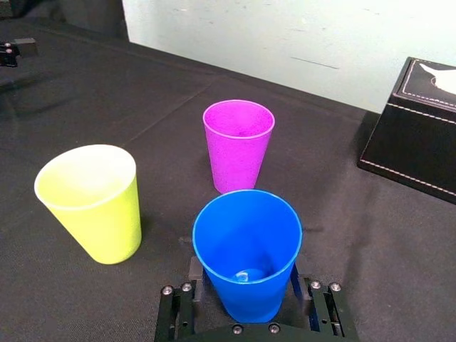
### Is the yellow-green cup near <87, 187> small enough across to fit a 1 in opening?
No.

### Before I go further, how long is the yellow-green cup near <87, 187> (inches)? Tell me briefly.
The overall length of the yellow-green cup near <87, 187> works out to 3.5 in.

